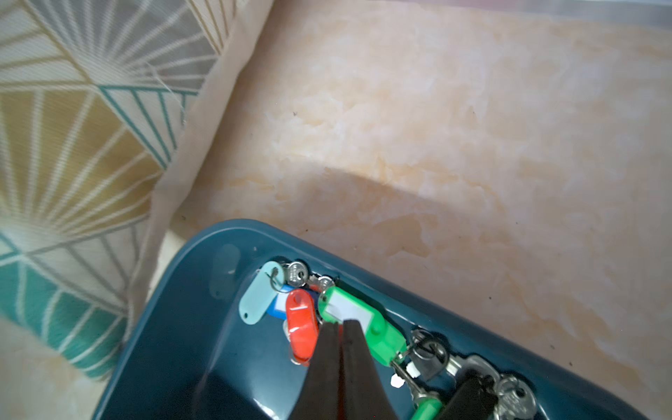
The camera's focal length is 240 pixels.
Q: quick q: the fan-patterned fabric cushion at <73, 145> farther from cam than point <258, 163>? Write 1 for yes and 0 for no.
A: 0
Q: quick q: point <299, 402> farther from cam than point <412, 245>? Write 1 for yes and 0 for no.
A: 0
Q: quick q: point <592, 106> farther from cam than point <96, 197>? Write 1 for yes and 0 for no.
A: 1
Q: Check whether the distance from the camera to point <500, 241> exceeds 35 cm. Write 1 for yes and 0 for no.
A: 0
